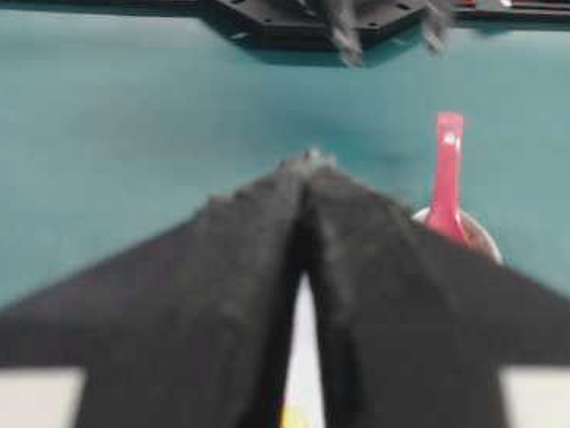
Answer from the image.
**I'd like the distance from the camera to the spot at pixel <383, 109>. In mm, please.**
That's 700 millimetres.

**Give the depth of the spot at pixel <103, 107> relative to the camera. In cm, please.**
It's roughly 69.0 centimetres from the lens.

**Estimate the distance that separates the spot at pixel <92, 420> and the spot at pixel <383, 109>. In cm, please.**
Estimated: 65.0 centimetres.

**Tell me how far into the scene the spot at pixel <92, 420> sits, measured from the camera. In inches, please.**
Its depth is about 2.4 inches.

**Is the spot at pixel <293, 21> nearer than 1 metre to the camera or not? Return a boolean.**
True

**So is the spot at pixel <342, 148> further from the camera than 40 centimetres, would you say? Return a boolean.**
True

